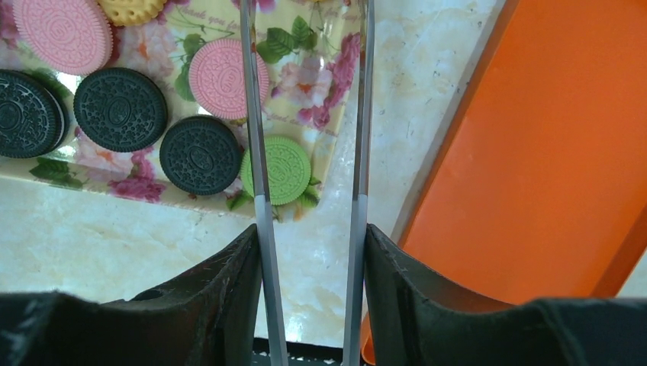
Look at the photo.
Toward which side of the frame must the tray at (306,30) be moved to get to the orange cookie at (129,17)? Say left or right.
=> Left.
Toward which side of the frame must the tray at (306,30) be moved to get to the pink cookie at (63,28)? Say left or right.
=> Left.
